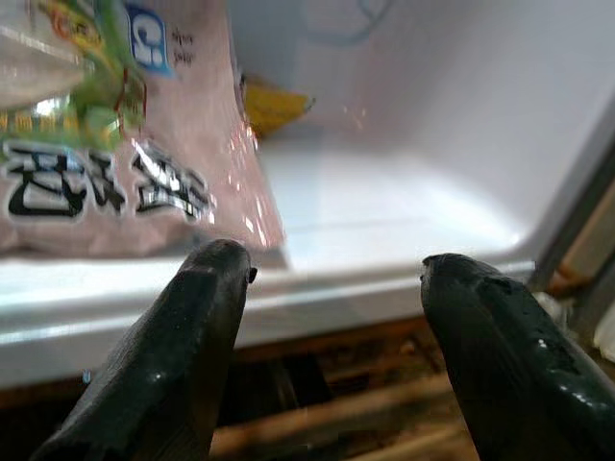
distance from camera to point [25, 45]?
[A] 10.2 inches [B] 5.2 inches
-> [B] 5.2 inches
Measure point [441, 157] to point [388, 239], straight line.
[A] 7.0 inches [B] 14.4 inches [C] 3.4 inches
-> [C] 3.4 inches
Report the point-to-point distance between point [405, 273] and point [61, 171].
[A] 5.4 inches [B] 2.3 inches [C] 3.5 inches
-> [A] 5.4 inches
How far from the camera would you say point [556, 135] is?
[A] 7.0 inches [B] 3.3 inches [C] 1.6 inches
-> [A] 7.0 inches
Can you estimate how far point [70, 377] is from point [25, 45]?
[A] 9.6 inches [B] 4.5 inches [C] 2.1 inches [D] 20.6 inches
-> [B] 4.5 inches
